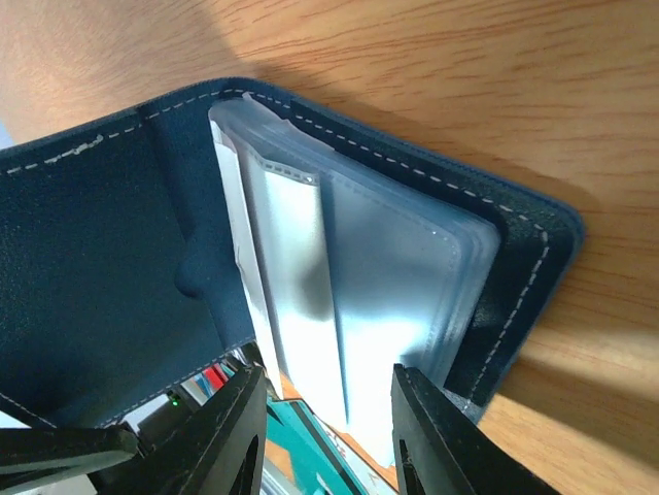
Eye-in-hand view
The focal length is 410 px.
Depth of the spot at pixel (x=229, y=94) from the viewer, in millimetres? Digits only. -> 94
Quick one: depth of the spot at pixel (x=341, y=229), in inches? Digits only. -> 3.2
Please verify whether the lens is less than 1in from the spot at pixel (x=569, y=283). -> No
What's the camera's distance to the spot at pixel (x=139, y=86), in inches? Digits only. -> 5.6
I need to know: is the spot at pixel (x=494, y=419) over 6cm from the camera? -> Yes
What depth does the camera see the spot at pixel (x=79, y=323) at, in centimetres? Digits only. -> 10.7
